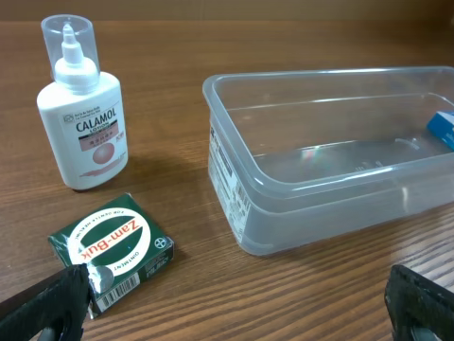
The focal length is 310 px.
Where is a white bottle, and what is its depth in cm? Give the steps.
Location: (83, 113)
Opposite edges: (39, 112), (120, 87)
Apparent span = √((120 − 39)² + (112 − 87)²) = 85 px
Physical span ≈ 5.9 cm
Distance = focal length × physical span ÷ apparent span = 310 × 5.9 ÷ 85 = 21.5 cm
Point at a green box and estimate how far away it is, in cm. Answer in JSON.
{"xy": [113, 248], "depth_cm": 21.1}
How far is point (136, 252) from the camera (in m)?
0.212
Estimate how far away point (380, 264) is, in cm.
26.8
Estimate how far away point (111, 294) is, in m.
0.197
